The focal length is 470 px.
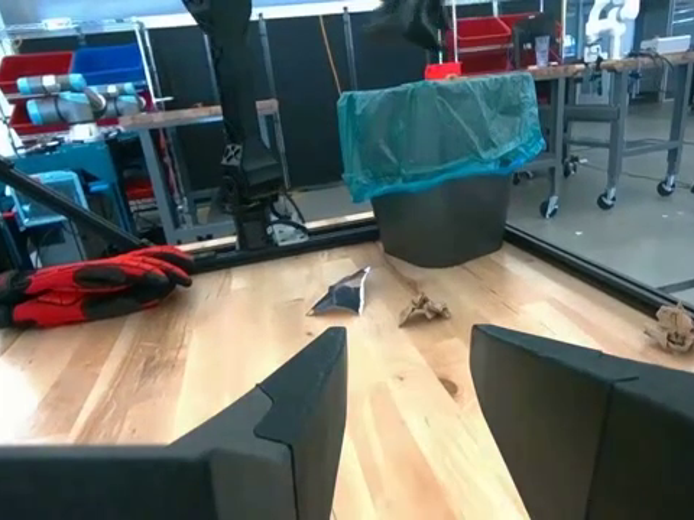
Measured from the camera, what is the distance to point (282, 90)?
3861 mm

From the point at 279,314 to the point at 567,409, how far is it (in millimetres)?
509

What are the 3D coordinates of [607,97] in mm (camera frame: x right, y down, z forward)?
(1869, -1166, 3279)

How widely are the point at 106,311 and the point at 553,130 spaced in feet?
10.701

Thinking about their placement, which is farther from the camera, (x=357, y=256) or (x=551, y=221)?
(x=551, y=221)

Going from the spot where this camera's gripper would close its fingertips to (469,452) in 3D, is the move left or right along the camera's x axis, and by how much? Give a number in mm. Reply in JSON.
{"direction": "right", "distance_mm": 70}

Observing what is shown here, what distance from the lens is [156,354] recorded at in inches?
20.03

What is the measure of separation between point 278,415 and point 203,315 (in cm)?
54.5

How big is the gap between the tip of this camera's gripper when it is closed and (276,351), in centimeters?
39.0

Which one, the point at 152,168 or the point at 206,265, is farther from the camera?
the point at 152,168

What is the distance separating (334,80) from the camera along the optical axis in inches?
154.78

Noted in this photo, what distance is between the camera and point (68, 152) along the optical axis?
2.336 meters

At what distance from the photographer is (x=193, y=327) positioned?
0.557 meters

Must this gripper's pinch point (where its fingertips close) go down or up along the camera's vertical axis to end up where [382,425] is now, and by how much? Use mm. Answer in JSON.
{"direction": "down", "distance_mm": 107}

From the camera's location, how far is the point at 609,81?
10.802 feet

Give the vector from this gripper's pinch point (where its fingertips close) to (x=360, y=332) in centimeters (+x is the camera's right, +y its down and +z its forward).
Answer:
(0.0, 5.7, 38.5)

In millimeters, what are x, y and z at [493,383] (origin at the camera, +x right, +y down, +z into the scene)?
(27, 23, 86)

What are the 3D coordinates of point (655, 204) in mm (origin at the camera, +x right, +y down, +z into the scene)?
(2119, -383, 3125)

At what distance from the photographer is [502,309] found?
1.643ft

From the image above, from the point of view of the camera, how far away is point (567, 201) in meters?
3.422

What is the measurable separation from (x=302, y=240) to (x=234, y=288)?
0.503 ft

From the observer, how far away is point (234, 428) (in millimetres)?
64

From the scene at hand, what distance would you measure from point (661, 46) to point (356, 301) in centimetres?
360.4

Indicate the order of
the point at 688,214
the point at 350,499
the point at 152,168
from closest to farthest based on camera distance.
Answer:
the point at 350,499
the point at 152,168
the point at 688,214

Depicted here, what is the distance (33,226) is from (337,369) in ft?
9.125

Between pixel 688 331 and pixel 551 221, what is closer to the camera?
pixel 688 331

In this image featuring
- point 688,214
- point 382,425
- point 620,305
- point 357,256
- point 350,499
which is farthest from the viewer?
point 688,214
